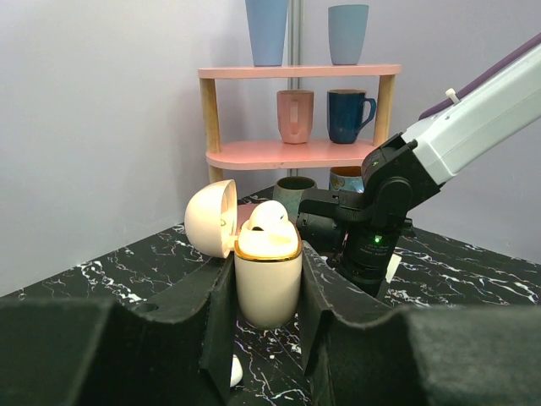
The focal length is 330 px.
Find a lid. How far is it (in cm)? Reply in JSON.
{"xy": [211, 211], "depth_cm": 10.1}
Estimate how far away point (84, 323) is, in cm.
3.3
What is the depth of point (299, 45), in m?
0.927
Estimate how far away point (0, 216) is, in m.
0.550
